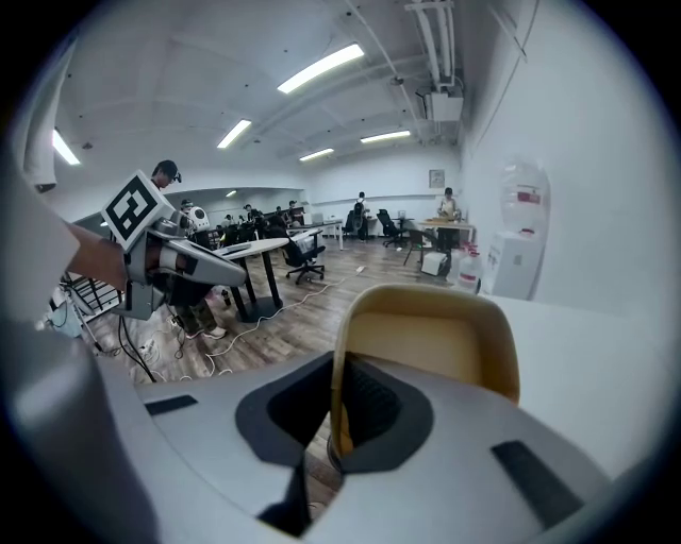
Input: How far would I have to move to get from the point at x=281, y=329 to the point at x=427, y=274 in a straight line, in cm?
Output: ~209.4cm
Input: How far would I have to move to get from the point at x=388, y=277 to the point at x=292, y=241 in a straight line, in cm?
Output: ~143.6cm
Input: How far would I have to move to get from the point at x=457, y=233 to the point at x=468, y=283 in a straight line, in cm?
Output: ~248.3cm
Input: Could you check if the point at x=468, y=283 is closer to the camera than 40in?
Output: no
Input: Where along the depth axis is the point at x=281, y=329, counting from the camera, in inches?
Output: ~54.2in
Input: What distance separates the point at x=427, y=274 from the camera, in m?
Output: ~2.276m
